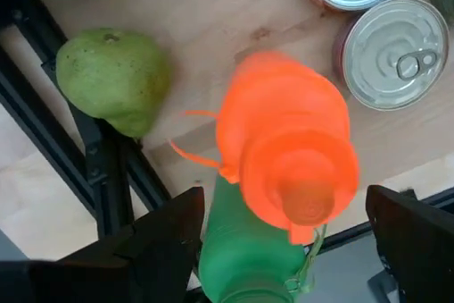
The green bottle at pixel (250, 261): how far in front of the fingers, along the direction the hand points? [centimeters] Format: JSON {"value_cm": 4.5}
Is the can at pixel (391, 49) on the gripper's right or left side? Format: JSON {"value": "right"}
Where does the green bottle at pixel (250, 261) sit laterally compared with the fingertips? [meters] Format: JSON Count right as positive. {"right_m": -0.016}
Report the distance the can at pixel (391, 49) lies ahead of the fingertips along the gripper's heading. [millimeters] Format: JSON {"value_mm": 149}
